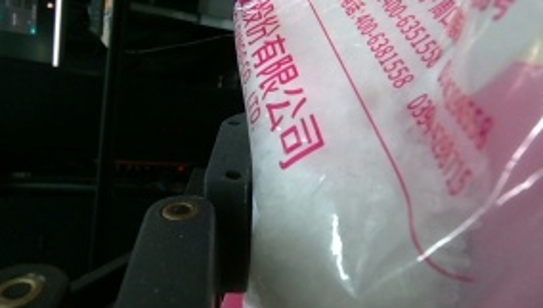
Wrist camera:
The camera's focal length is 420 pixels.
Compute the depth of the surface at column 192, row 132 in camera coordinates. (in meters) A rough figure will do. 1.6 m
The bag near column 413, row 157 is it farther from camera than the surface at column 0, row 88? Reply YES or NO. NO
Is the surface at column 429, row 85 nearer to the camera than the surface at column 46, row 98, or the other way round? the surface at column 429, row 85
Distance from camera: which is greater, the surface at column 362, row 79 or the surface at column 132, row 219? the surface at column 132, row 219
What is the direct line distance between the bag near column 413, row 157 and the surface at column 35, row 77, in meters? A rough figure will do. 1.9 m
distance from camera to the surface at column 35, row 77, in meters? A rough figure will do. 1.6 m
